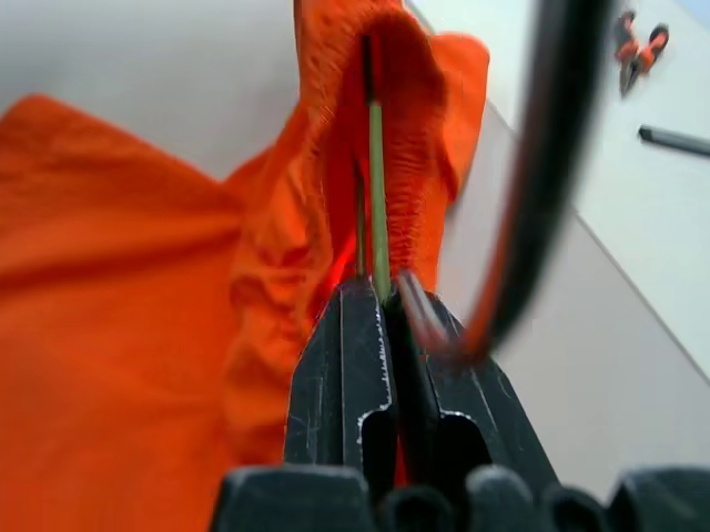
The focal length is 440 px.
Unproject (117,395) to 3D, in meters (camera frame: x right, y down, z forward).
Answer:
(-0.097, 0.056, 0.180)

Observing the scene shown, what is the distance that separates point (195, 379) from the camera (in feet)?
0.631

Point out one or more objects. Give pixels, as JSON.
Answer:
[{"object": "thin olive wire hanger", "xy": [376, 165]}]

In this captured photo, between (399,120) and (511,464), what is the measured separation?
0.096 metres

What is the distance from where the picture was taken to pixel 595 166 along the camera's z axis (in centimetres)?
34.4

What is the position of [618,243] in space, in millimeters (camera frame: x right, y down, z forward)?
(186, -12, 301)

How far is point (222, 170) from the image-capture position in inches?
10.79

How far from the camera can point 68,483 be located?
159 millimetres

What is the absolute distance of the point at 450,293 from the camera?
0.829ft

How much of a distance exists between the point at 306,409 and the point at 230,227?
0.624 feet

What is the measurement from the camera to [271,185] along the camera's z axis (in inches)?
8.22

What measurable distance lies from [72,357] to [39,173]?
106mm

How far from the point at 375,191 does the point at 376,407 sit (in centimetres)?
6.1

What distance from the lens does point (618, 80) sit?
0.418 meters

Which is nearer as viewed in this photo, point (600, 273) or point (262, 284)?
point (262, 284)

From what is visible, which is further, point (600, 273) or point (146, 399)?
point (600, 273)

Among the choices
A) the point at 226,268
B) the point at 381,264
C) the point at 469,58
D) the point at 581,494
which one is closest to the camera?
the point at 581,494

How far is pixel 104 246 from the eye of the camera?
0.715 feet
